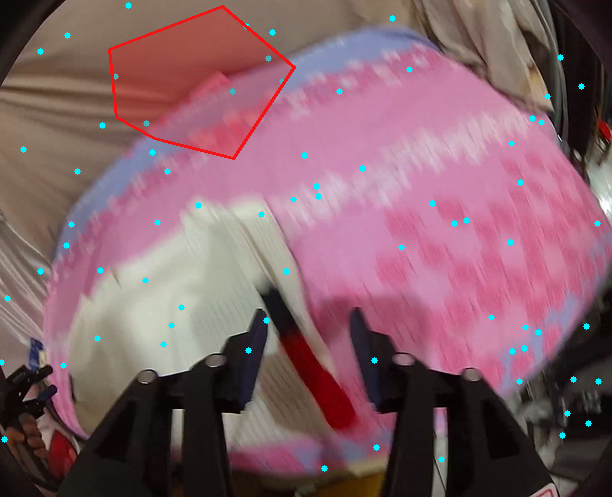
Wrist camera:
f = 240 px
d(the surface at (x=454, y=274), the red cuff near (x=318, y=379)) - 147 millimeters
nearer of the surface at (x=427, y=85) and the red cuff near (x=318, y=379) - The red cuff near (x=318, y=379)
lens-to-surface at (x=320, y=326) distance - 202 millimeters
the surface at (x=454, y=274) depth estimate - 182 millimeters
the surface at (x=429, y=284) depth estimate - 187 millimeters
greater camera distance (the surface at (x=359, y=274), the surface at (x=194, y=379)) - The surface at (x=359, y=274)
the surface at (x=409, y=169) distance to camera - 239 millimeters
